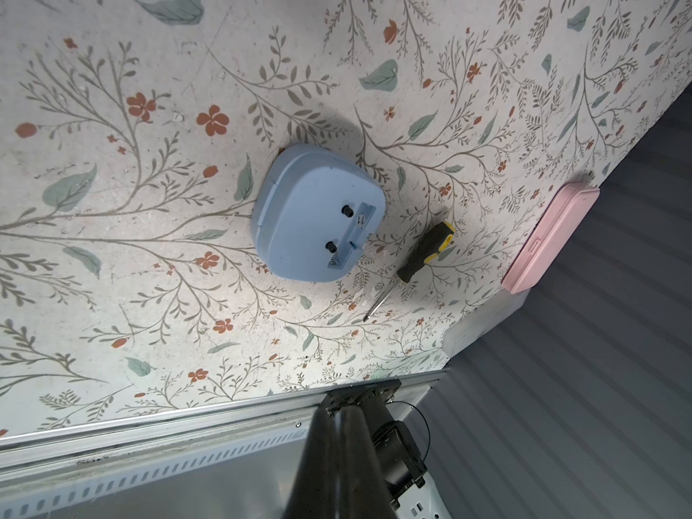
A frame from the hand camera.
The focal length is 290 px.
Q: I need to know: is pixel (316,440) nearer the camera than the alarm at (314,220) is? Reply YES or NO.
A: YES
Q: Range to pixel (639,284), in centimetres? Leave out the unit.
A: 53
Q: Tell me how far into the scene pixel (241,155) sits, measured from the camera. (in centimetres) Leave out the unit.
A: 19
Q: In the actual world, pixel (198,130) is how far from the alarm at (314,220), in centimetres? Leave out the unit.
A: 8
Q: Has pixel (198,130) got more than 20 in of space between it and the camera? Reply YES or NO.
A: NO
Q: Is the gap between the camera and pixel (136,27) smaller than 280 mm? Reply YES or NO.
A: YES
